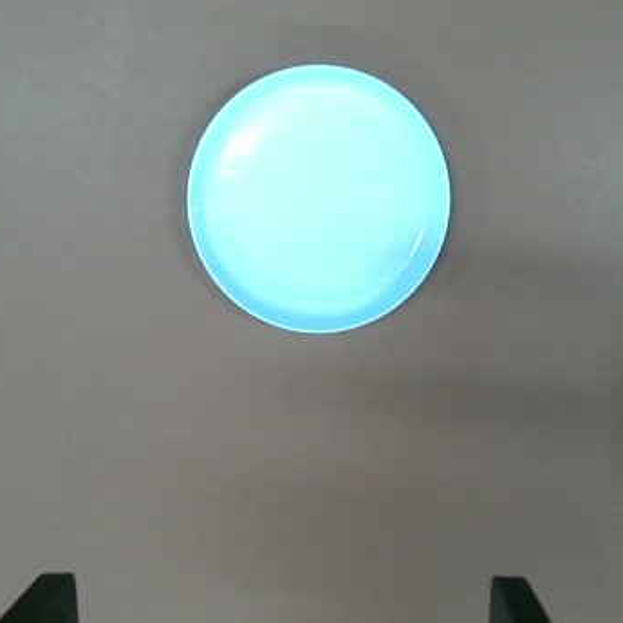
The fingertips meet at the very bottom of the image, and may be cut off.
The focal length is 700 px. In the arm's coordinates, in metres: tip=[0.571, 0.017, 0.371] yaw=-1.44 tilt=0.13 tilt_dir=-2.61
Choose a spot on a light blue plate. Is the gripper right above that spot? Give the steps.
Light blue plate: pixel (318, 179)
Spot straight below the gripper: (288, 333)
Gap right in the picture ≈ 0.026 m
Gap up in the picture ≈ 0.113 m
Picture right, in the arm's axes = (cos(yaw), sin(yaw)) = (cos(-1.44), sin(-1.44)) = (0.130, -0.991)
Picture up, in the arm's axes = (-sin(yaw), cos(yaw)) = (0.991, 0.130)
Move = gap right * picture right + gap up * picture up = 0.026 * (0.130, -0.991) + 0.113 * (0.991, 0.130) = (0.115, -0.011) m
Goal = tip + move = (0.571, 0.017) + (0.115, -0.011) = (0.686, 0.006) m
Distance to move = sqrt(0.115^2 + (-0.011)^2) = 0.116 m
Lined up (within 0.02 m)? 0.116 >= 0.02, so no
